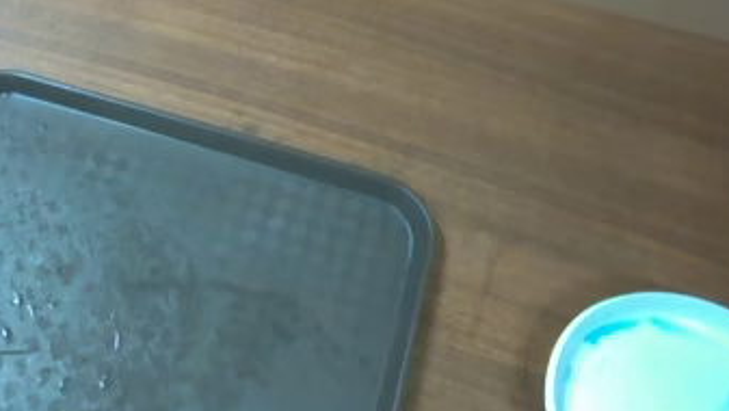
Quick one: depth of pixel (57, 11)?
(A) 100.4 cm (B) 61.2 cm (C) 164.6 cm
(B) 61.2 cm
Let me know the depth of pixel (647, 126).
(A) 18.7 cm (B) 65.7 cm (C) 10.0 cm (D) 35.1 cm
(B) 65.7 cm
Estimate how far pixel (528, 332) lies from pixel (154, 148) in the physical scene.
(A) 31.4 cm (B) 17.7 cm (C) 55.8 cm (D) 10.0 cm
(A) 31.4 cm
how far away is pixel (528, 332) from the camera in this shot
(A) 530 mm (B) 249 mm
(A) 530 mm
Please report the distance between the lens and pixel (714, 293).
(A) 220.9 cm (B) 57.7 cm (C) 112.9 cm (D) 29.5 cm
(B) 57.7 cm
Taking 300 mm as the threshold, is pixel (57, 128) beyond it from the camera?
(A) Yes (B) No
(A) Yes
